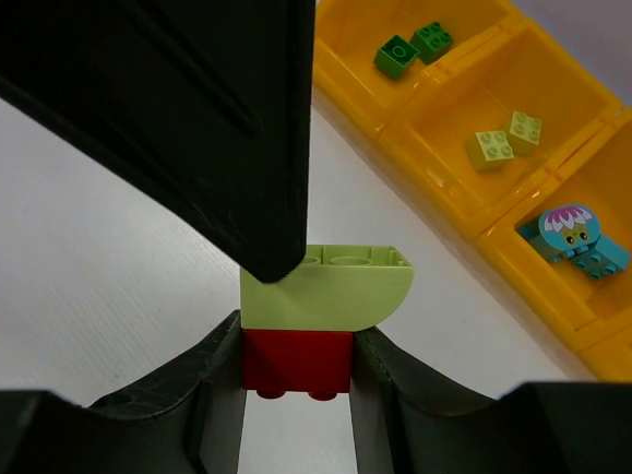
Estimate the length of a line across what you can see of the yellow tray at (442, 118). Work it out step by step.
Physical size: about 18.6 cm
Edges: (450, 225), (593, 78)
Size in the image = sqrt((593 - 450)^2 + (225 - 78)^2) = 205 px
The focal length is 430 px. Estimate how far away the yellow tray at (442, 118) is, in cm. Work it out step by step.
Distance = focal length * physical size / size in the image = 430 * 18.6 / 205 = 39.0 cm
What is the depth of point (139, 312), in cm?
31.8
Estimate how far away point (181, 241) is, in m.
0.34
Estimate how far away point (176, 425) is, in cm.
6.5
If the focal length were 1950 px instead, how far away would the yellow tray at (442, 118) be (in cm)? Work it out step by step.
Distance = focal length * physical size / size in the image = 1950 * 18.6 / 205 = 176.9 cm
